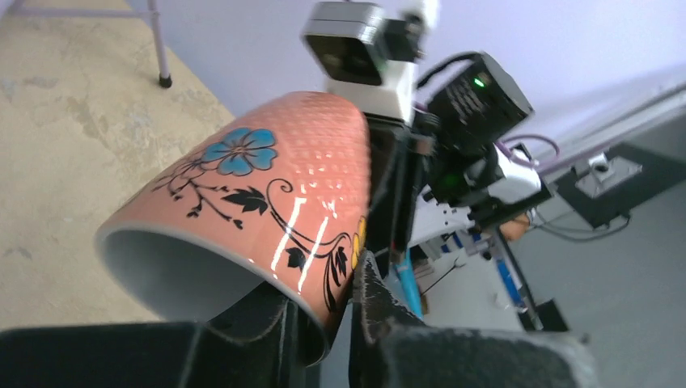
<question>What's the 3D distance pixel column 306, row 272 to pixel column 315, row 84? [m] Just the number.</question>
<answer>0.693</answer>
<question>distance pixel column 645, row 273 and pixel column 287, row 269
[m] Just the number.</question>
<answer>3.059</answer>
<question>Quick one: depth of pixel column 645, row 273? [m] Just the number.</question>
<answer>2.324</answer>
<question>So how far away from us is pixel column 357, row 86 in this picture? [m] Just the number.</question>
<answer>0.209</answer>
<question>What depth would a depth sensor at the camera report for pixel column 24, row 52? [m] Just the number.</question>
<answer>0.410</answer>
